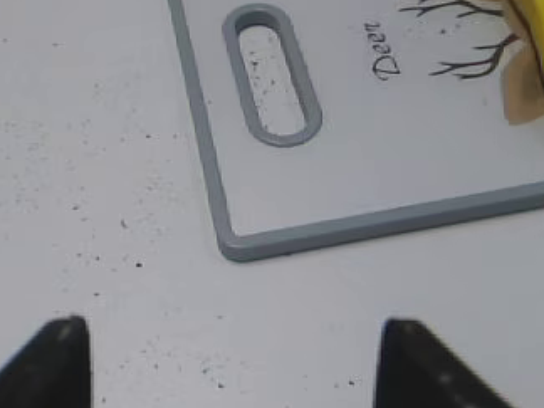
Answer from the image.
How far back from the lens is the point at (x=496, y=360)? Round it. About 36 cm.
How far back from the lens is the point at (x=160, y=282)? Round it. About 39 cm.
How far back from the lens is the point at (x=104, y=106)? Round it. About 45 cm.
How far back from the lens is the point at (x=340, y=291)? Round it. About 38 cm.
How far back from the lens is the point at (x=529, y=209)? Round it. About 41 cm.
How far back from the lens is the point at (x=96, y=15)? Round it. About 49 cm.
